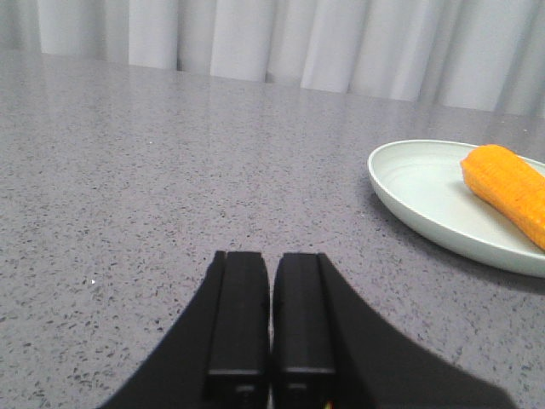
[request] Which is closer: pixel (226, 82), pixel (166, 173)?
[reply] Pixel (166, 173).
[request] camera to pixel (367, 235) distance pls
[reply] 0.285 m.
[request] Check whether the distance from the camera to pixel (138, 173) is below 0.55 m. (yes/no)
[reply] Yes.
